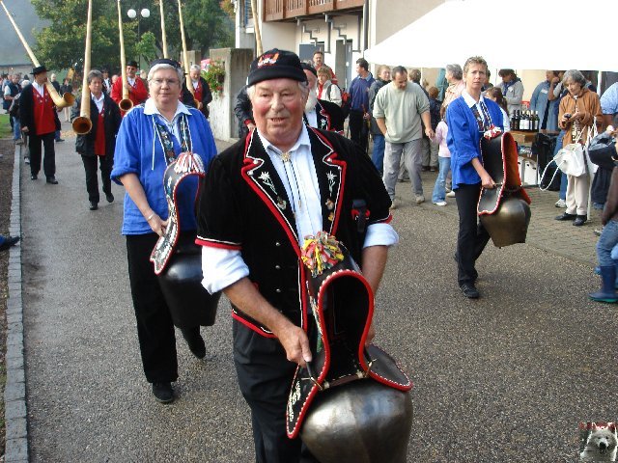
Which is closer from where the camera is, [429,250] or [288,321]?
[288,321]

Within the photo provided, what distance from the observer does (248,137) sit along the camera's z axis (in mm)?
2572

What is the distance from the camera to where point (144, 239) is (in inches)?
163

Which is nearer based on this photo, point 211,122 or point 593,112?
point 593,112

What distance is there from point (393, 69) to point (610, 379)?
20.6ft

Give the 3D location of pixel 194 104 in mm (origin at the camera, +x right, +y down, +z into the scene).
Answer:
(-1685, -1870, 10586)

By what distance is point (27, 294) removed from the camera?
6.68 metres

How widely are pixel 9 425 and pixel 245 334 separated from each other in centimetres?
216

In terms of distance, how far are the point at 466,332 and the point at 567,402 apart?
1235mm

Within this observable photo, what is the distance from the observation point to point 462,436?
389cm

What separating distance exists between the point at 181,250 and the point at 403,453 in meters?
1.84

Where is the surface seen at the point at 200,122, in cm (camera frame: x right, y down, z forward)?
(-64, -65, 424)

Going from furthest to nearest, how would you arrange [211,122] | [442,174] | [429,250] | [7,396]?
[211,122]
[442,174]
[429,250]
[7,396]

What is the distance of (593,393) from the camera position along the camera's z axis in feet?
14.4

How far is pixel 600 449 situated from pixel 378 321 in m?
2.33

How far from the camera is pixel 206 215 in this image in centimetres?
248

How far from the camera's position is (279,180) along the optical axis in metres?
2.50

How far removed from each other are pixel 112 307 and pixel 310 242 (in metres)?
4.33

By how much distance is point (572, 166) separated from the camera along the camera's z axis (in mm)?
8766

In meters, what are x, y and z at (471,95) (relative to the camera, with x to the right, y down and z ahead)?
(1.32, -1.11, 5.85)

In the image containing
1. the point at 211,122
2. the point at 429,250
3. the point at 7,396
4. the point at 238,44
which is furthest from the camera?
the point at 238,44

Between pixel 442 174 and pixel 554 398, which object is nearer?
pixel 554 398

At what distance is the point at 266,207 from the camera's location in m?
2.47
